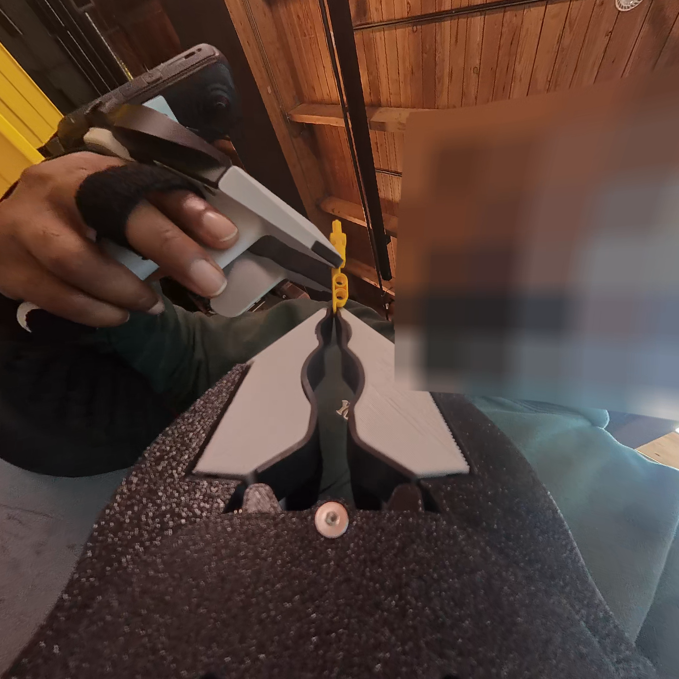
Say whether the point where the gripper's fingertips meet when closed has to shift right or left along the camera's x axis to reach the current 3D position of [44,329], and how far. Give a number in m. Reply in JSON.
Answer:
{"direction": "left", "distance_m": 0.158}

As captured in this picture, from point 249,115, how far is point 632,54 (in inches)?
136.09

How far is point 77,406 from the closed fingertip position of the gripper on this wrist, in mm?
185

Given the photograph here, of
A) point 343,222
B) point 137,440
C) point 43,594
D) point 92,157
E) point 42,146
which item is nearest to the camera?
point 43,594

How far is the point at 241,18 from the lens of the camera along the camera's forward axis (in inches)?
112.93

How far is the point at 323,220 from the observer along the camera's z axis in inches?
185.28

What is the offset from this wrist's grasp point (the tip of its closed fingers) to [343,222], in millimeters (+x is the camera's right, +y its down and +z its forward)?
(69, -1963, 4666)

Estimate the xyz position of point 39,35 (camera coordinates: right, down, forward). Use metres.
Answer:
(-3.558, -3.612, 3.382)

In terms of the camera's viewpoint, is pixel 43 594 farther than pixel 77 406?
No

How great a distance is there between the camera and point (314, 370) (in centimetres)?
10.0

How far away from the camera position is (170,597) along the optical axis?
1.69 inches

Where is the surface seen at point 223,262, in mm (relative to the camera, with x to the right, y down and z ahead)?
(-56, -37, 138)

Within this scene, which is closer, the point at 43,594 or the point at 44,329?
the point at 43,594

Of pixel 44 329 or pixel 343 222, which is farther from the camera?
pixel 343 222

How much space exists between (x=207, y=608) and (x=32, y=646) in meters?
0.026

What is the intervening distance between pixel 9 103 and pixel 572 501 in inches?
32.44

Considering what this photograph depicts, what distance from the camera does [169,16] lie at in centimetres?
276.7

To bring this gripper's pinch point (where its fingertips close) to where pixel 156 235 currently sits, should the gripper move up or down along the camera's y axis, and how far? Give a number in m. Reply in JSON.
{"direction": "up", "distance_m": 0.030}

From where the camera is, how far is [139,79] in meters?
0.173

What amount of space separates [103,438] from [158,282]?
0.438 ft

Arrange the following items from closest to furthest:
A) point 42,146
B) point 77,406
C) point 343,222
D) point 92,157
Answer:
point 92,157 < point 77,406 < point 42,146 < point 343,222

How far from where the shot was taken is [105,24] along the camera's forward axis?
389.8 cm

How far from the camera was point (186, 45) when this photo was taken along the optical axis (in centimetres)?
301.2

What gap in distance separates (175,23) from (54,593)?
14.681 feet

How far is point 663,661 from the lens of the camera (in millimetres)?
159

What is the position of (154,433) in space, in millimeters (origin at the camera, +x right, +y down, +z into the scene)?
(-158, 80, 243)

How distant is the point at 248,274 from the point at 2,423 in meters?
0.145
